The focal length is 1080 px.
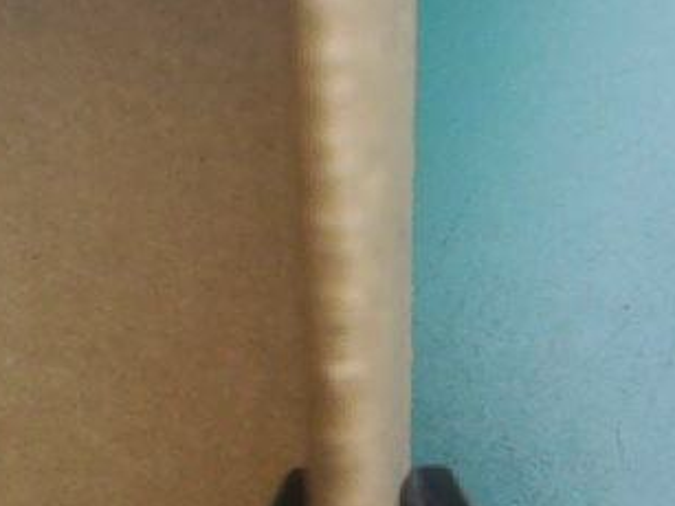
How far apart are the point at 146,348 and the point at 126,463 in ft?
0.065

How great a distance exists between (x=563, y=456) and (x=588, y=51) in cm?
18.2

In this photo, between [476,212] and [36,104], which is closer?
[36,104]

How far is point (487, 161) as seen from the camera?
0.475 meters

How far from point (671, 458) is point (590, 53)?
0.183m

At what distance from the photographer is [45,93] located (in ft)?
0.554

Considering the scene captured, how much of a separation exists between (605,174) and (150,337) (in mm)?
326

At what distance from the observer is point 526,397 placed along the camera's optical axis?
1.424ft

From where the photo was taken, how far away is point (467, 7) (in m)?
0.505

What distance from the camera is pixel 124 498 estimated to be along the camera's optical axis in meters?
0.180

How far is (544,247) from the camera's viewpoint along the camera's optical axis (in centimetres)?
45.6

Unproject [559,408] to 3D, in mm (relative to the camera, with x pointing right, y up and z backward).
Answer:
(88, -62, -430)

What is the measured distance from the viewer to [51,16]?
0.545ft

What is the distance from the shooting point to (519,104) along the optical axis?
482 millimetres

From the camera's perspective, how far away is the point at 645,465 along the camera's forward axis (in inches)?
16.40

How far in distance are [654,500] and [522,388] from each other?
0.214 feet

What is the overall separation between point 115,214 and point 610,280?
312mm

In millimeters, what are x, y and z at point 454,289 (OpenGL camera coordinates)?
(49, -15, -456)

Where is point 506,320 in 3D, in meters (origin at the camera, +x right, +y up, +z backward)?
(0.070, -0.028, -0.447)

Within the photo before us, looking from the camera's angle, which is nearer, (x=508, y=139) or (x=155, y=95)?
(x=155, y=95)
